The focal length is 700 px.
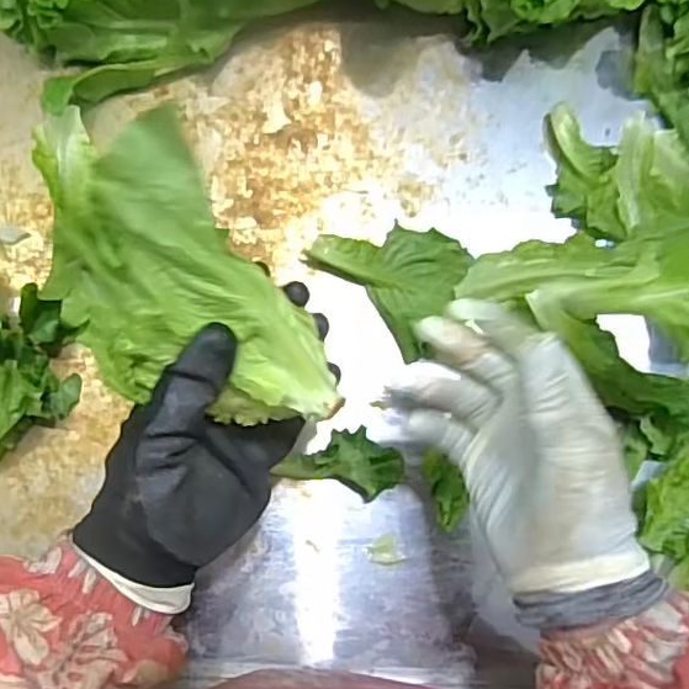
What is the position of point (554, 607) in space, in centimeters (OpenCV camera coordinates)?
(8.8, 11.7, 31.9)

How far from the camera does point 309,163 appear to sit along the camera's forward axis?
492 millimetres

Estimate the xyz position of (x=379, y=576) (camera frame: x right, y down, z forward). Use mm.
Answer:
(19, 151, 447)

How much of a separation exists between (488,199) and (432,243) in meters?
0.053

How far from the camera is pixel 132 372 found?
333 mm

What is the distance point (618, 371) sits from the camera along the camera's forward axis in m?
0.463

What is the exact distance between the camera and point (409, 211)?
0.491m

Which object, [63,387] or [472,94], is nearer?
[63,387]

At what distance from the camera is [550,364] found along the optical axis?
0.318m

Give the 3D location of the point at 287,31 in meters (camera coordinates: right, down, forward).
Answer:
(-0.045, -0.214, 0.504)

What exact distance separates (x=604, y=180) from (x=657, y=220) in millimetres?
41

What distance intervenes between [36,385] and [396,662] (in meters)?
0.290

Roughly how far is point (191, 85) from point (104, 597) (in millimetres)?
356

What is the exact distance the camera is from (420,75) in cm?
51.3

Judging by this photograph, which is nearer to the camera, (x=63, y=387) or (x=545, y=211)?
(x=63, y=387)

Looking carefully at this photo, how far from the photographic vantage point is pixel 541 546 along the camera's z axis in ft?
1.055

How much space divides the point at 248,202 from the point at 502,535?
0.893 feet

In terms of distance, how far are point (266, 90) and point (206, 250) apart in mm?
230

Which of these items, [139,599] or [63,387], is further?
[63,387]

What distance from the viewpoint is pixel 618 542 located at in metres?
0.316

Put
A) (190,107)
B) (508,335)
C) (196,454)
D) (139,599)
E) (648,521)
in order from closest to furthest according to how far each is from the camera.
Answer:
1. (139,599)
2. (196,454)
3. (508,335)
4. (648,521)
5. (190,107)

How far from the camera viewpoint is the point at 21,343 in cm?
43.8

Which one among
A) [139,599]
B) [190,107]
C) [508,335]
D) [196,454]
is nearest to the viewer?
[139,599]
